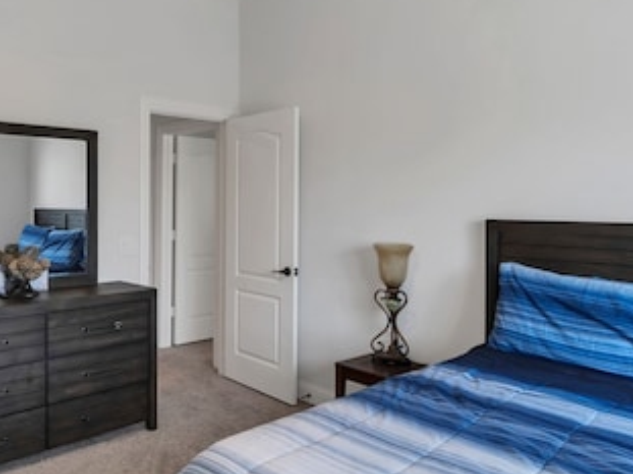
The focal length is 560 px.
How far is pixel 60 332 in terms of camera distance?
2813 mm

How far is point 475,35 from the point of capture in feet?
10.7

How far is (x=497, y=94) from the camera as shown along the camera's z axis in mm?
3221

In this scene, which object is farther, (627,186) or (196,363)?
(196,363)

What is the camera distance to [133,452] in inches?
118

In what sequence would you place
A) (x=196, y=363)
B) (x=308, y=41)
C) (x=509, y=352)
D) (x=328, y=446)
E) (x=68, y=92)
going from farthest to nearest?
(x=196, y=363) → (x=308, y=41) → (x=68, y=92) → (x=509, y=352) → (x=328, y=446)

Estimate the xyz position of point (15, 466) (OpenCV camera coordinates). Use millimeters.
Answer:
(-1544, 1192, 2680)

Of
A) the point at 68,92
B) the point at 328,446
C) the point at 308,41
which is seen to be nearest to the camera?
the point at 328,446

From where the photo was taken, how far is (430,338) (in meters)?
3.51

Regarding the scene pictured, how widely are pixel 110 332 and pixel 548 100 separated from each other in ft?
8.47

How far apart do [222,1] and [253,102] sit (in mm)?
840

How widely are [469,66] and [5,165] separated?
267cm

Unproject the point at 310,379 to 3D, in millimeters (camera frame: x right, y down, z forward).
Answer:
(-78, 988, 4070)

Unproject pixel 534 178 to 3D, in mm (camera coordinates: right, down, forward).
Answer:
(1045, -307, 3140)

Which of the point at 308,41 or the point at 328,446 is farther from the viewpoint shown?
the point at 308,41

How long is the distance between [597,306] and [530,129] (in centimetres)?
97

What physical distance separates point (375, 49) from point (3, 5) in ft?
7.55

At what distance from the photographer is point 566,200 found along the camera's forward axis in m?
3.06

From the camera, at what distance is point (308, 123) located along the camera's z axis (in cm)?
400

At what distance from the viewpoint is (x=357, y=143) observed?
12.3 ft

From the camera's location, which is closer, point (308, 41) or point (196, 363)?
point (308, 41)

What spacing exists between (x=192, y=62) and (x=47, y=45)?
1152 millimetres

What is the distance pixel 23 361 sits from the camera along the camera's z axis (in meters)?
2.65
